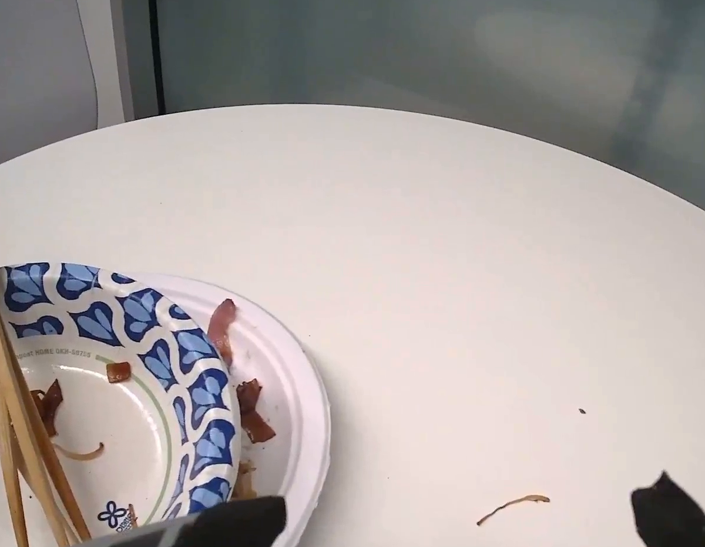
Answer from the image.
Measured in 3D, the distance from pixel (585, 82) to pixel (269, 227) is 52 cm.
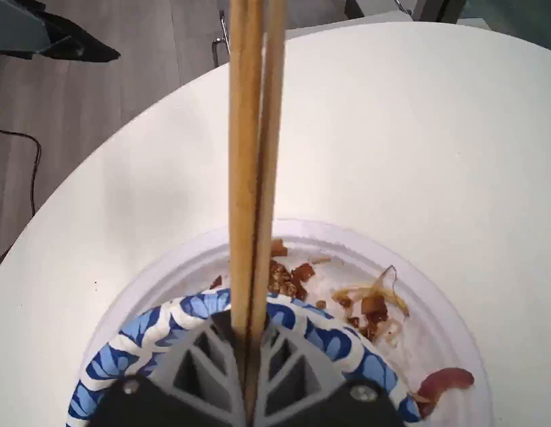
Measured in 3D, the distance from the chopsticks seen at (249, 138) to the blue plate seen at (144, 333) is 11 cm.
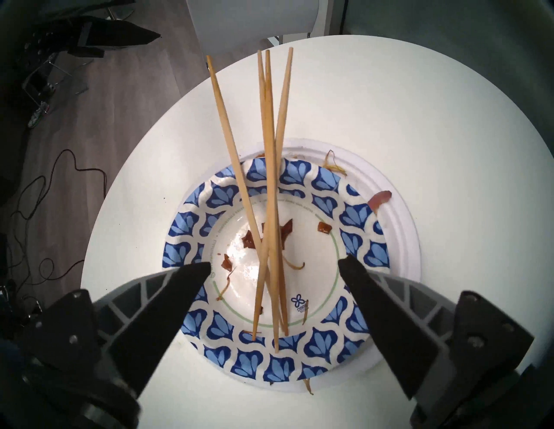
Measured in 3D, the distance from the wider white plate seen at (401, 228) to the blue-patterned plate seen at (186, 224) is 21 cm.
